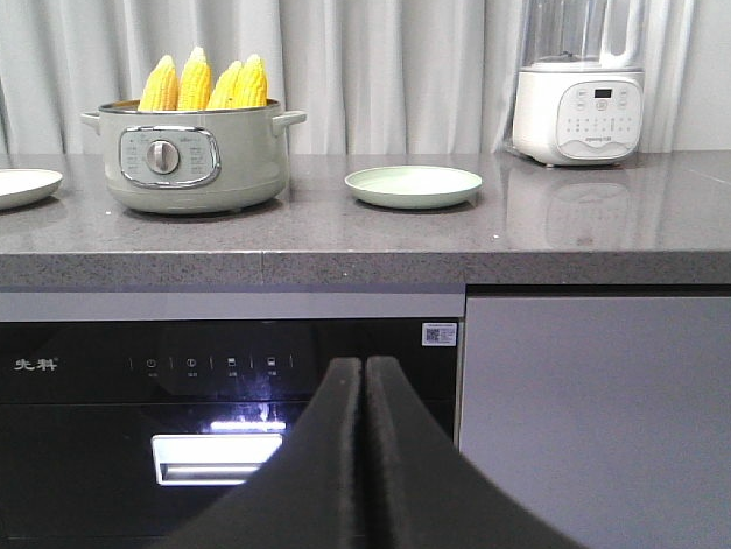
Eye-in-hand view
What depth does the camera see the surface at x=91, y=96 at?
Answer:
About 119.8 cm
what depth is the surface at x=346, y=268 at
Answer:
About 64.0 cm
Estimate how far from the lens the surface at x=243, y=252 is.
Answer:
About 63.6 cm
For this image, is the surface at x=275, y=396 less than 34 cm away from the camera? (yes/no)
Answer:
No
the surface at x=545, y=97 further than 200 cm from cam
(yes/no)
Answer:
No
